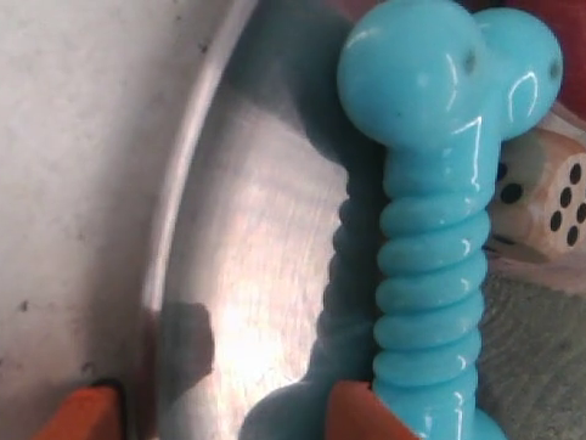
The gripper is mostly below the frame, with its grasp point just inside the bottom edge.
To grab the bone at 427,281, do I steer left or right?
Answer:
right
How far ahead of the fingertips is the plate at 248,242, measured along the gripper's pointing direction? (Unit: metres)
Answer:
Around 0.024 m forward.
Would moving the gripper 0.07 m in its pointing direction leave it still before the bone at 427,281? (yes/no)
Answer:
No.
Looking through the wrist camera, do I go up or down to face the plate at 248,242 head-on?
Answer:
Up, toward the plate at 248,242.
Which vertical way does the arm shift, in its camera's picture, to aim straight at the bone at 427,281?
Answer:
In the picture, up.
